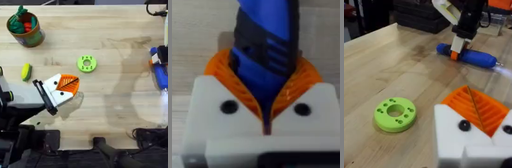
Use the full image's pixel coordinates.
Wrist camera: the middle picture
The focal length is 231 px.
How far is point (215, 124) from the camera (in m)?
0.130
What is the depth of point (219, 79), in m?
0.163
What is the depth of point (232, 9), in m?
0.187
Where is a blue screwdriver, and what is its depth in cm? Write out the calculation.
Location: (264, 35)
Edge pixels: (230, 53), (297, 51)
Span in pixels = sqrt((297 - 230)**2 + (53 - 51)**2) = 67 px
True span ~ 5.0 cm
Depth = focal length * true span / span in pixels = 231 * 5.0 / 67 = 17.2 cm
